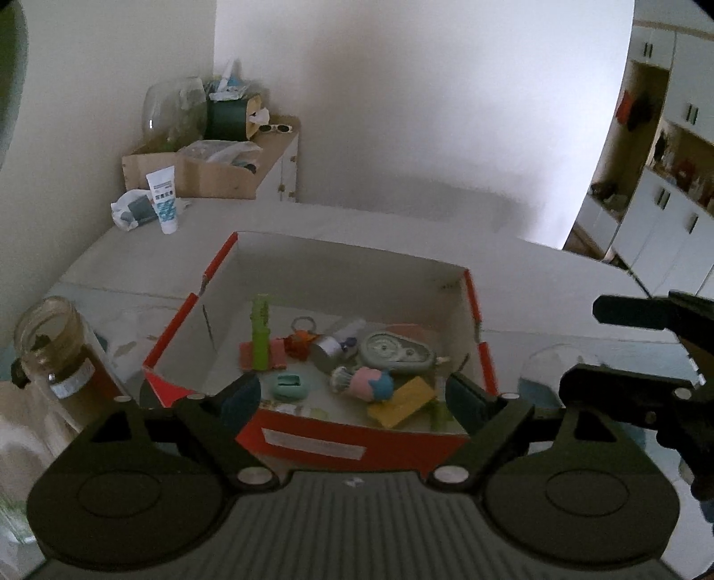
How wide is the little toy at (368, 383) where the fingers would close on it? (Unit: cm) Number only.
3
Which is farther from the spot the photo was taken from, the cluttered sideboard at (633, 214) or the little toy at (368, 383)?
cluttered sideboard
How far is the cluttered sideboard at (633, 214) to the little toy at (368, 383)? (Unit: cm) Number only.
280
